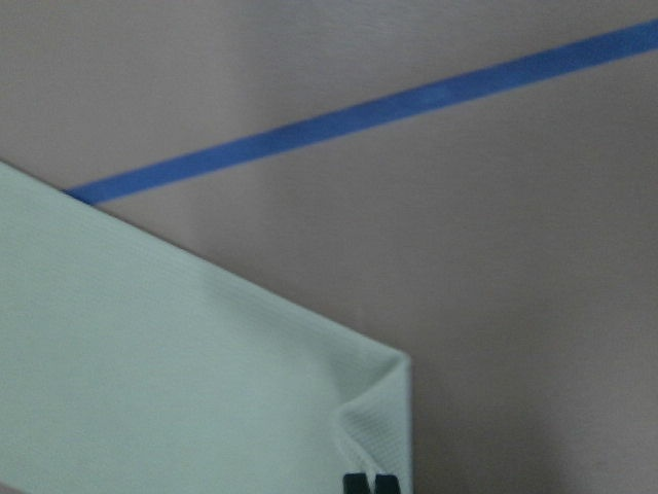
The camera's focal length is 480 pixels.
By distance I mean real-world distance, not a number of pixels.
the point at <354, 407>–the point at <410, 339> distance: 1.4 in.
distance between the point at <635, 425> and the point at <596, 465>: 0.9 in.
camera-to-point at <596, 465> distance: 7.4 in.
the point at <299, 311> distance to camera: 8.0 in.
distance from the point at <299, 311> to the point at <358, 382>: 1.5 in.
